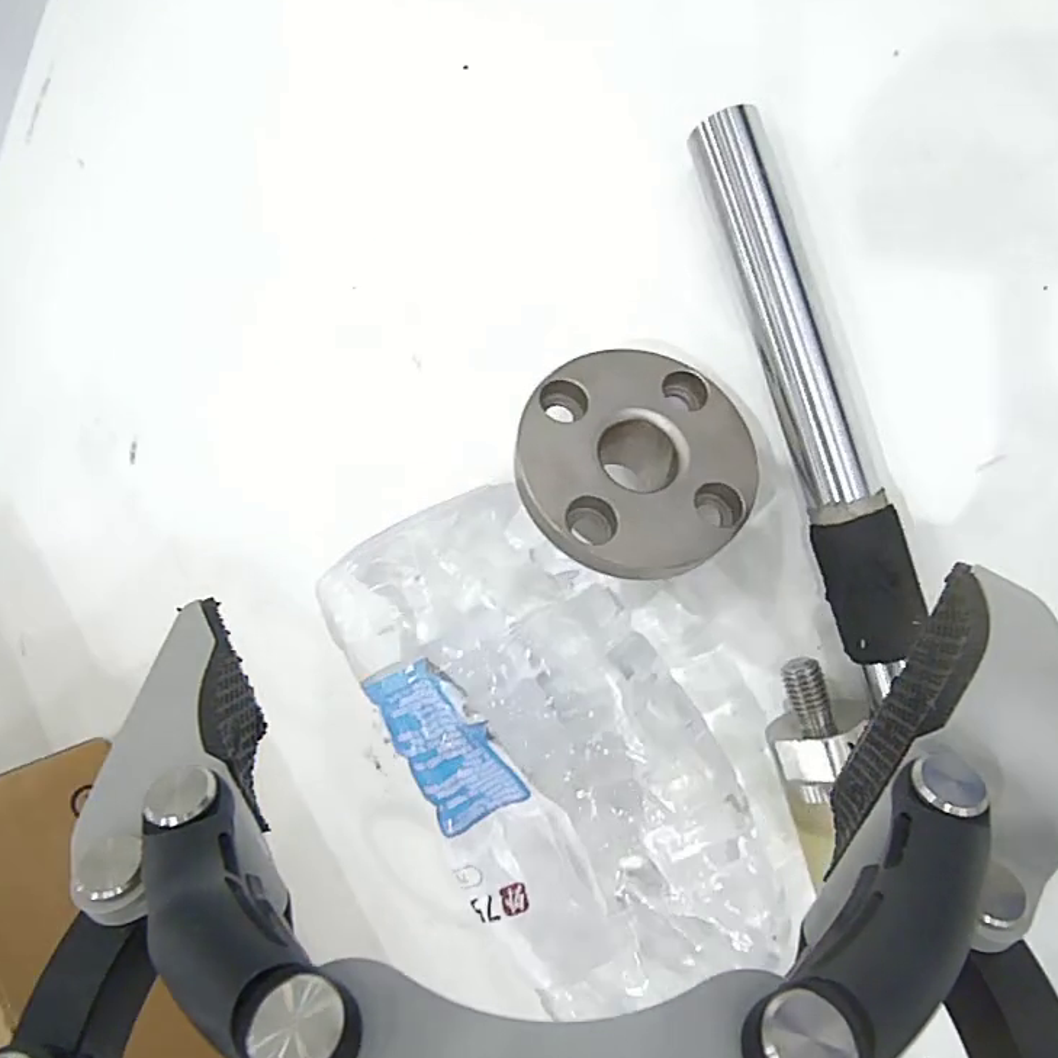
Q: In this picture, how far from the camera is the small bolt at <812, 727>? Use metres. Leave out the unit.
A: 0.160
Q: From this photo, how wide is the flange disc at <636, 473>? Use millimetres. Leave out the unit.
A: 56
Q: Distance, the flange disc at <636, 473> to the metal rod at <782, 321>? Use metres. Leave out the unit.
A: 0.046
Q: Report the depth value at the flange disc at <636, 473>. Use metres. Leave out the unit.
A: 0.158
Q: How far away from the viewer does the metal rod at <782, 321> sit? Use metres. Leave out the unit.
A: 0.146
